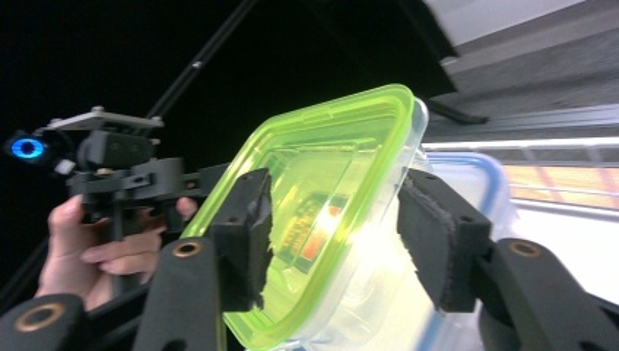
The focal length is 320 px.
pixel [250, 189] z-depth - 3.7 in
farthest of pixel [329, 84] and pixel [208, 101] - Pixel [329, 84]
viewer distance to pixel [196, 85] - 43.8 in
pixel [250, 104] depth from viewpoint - 48.5 in
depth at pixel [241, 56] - 46.8 in
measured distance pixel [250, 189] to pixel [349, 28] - 57.2 in
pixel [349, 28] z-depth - 54.4 in
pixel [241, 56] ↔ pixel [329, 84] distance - 16.1 in
